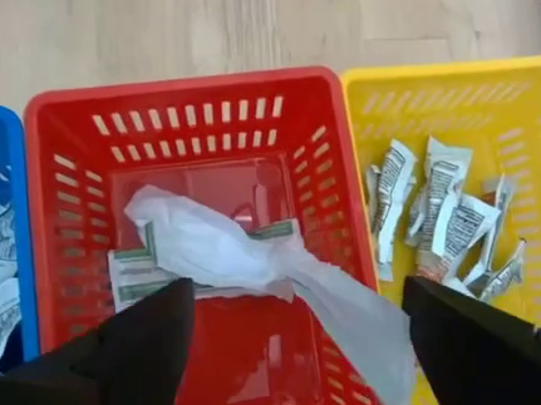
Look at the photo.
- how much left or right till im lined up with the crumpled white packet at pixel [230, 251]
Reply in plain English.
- 2.2 cm to the left, more or less.
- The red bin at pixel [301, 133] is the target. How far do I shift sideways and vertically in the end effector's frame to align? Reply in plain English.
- Move 0.9 cm to the right and 3.0 cm up.
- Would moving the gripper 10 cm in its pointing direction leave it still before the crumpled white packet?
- no
